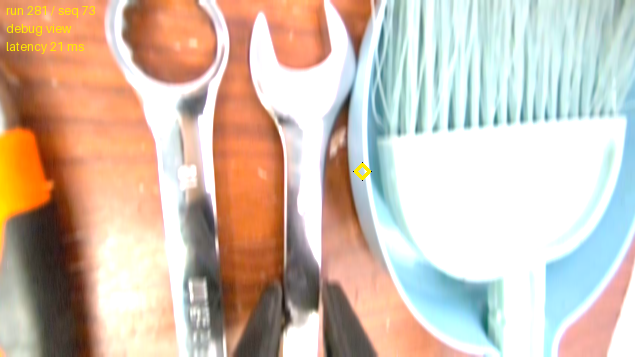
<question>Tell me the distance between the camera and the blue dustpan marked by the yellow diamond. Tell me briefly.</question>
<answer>The depth is 8.4 cm.</answer>
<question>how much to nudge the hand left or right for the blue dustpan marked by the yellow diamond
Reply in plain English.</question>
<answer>2.5 cm to the right to line up with the blue dustpan marked by the yellow diamond.</answer>
